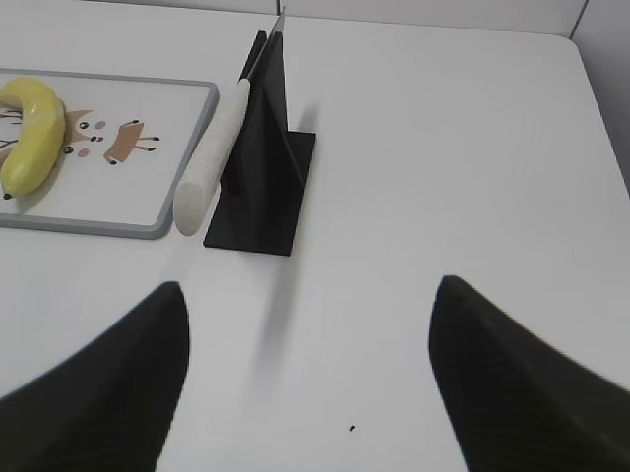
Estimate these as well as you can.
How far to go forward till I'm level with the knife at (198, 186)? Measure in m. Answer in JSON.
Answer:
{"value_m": 0.160}
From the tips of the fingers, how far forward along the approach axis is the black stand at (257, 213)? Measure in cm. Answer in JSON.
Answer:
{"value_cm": 26.5}
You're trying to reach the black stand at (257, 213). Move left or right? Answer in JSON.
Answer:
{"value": "left"}
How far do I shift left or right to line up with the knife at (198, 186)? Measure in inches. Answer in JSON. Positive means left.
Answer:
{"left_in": 2.4}
